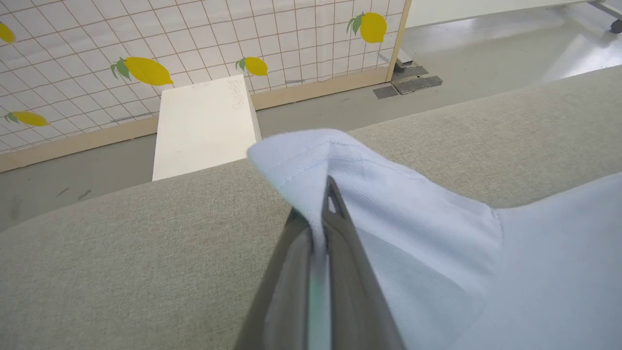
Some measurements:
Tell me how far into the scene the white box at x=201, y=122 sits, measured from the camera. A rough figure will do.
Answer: about 57 cm
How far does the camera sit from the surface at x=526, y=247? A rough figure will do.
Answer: about 17 cm
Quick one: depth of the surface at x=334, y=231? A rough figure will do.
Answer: about 7 cm
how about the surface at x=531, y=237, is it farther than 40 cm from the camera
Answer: no
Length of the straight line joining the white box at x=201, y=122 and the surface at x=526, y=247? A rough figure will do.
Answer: about 60 cm
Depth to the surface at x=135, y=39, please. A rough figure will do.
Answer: about 51 cm
